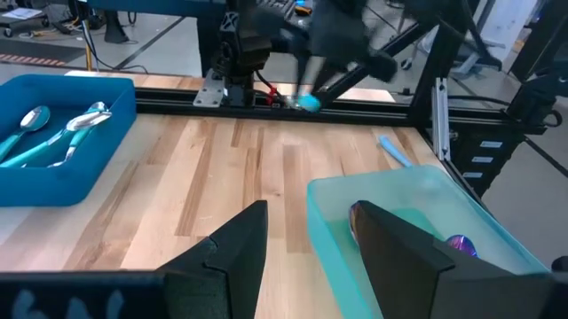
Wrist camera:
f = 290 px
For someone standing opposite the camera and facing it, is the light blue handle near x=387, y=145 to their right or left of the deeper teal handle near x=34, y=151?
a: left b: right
a
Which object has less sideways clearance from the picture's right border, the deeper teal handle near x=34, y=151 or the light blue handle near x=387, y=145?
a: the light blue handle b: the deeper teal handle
a
